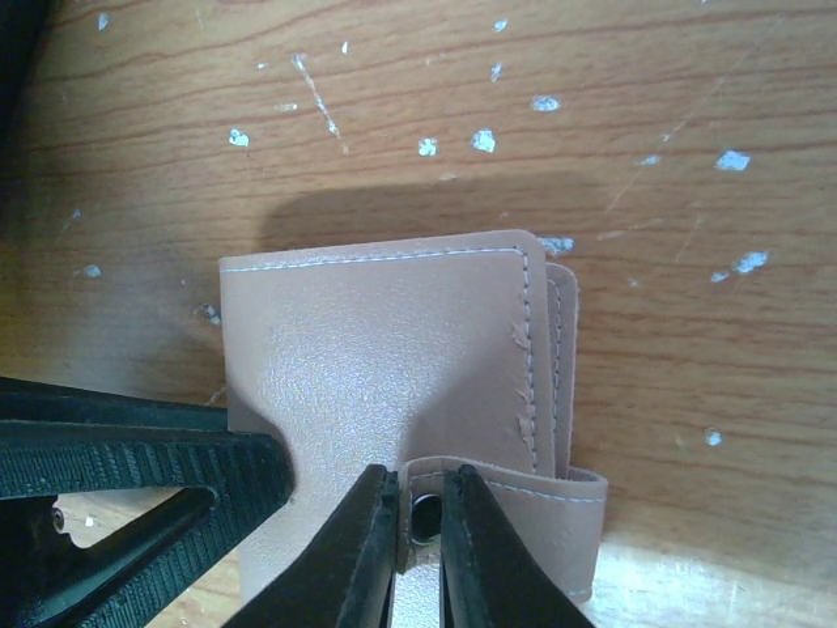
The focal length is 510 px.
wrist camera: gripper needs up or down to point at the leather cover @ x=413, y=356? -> up
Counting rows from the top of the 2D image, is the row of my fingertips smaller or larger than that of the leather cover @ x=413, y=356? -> larger
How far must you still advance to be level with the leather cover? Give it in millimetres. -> 11
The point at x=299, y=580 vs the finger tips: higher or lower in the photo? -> lower
